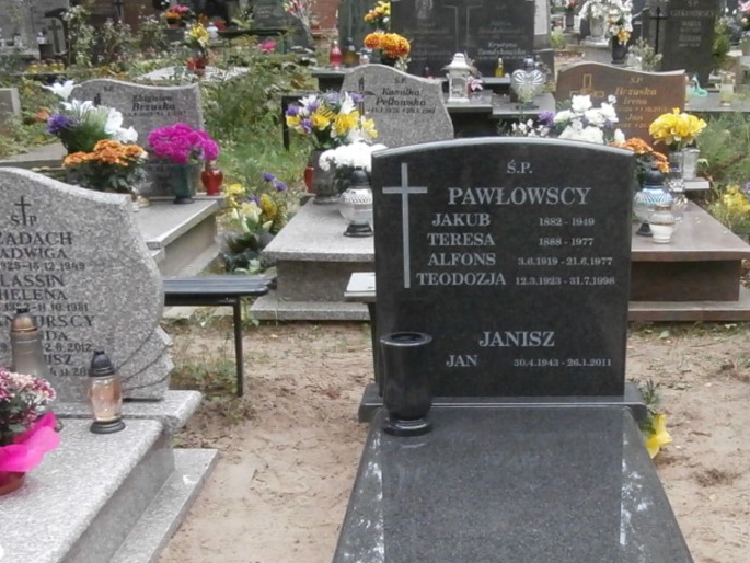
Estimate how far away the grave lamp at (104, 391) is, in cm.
359.7
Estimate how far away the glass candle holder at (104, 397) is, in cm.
359.7
